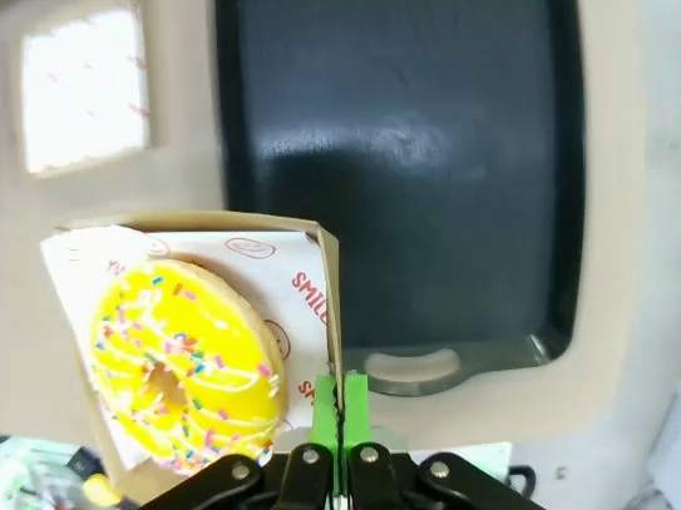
[INFO] closer to camera (the yellow sprinkled donut at pixel (x=187, y=365) vs the spot at pixel (x=645, y=369)): yellow sprinkled donut at pixel (x=187, y=365)
[INFO] nearer to lens (the spot at pixel (x=452, y=217) / the spot at pixel (x=667, y=82)): spot at pixel (x=452, y=217)
[INFO] direct distance the yellow sprinkled donut at pixel (x=187, y=365)–the spot at pixel (x=55, y=483) (cm): 78.0
[INFO] the spot at pixel (x=398, y=381) z-depth (cm): 38.1
[INFO] distance between the spot at pixel (x=452, y=217) and the spot at pixel (x=398, y=381) (cm): 14.7
[INFO] the spot at pixel (x=363, y=283) camera distance (cm): 38.1
